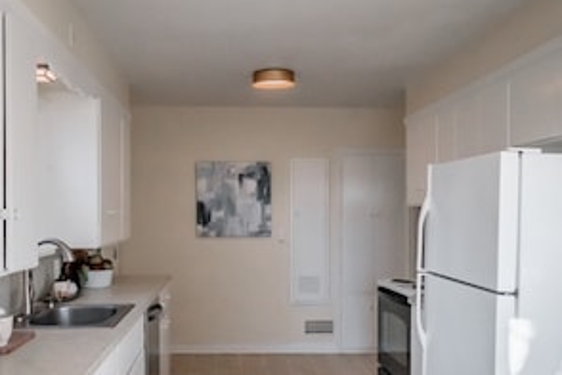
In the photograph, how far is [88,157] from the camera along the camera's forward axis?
134 inches

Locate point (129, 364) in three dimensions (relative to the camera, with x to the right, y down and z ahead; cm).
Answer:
(-73, 85, 269)

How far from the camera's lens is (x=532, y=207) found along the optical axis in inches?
89.7

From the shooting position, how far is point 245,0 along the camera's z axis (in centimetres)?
294

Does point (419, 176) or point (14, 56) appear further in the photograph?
point (419, 176)

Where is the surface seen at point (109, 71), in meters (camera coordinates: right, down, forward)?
(-1.19, -0.80, 3.98)

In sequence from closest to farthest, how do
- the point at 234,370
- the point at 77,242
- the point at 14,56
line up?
the point at 14,56 → the point at 77,242 → the point at 234,370

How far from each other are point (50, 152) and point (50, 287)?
0.79 metres

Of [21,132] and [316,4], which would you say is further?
[316,4]

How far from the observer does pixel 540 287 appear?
2.28m

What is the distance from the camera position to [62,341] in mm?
2232

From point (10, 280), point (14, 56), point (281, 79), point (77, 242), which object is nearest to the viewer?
point (14, 56)

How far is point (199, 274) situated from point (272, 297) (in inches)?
29.4

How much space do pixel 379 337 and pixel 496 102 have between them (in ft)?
6.09

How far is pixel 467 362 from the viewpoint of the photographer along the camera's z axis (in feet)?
8.20

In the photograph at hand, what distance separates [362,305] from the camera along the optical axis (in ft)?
18.9

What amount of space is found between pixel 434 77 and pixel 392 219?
6.07ft

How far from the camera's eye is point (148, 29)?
3.36 metres

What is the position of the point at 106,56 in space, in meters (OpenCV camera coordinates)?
(-1.17, -0.87, 3.83)

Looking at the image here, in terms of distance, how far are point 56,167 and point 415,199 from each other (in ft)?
8.86

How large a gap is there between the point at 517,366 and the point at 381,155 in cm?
373

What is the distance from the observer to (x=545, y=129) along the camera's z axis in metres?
2.91
